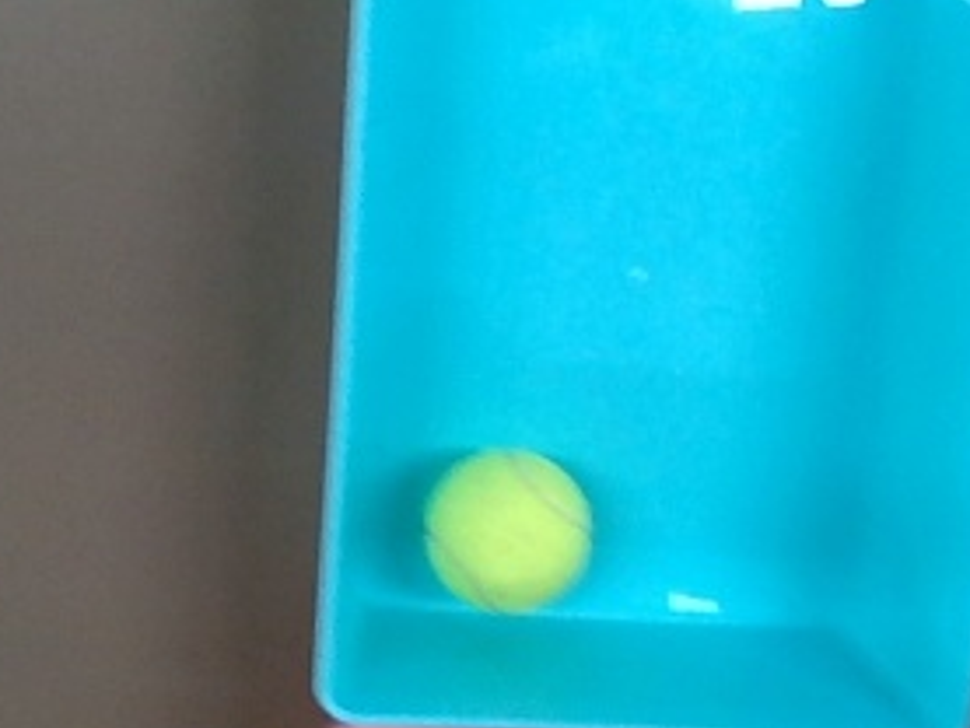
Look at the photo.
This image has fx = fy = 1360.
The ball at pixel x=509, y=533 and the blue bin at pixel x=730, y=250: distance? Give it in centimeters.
15.5 centimeters
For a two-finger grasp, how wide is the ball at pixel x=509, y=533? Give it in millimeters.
68 millimeters
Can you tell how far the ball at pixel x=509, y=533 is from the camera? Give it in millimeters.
525 millimeters
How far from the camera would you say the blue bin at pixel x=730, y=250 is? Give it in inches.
22.2 inches
